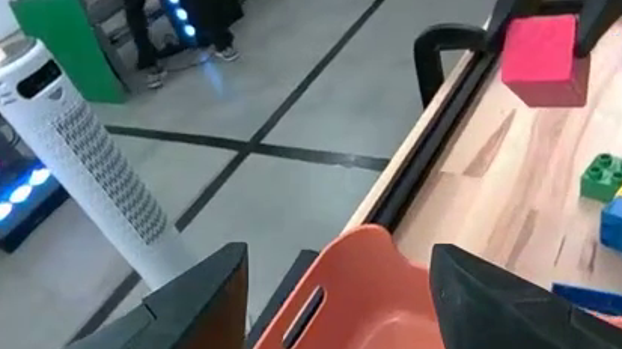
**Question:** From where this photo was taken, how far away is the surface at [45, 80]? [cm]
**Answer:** ~105.6 cm.

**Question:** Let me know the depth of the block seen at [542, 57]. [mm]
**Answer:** ~224 mm.

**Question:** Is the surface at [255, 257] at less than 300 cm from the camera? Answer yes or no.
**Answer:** Yes.

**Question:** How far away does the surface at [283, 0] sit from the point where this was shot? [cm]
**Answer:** ~358.6 cm.

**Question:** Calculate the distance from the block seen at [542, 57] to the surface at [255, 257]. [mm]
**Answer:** ~1539 mm.

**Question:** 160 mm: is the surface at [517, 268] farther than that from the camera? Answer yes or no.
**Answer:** Yes.

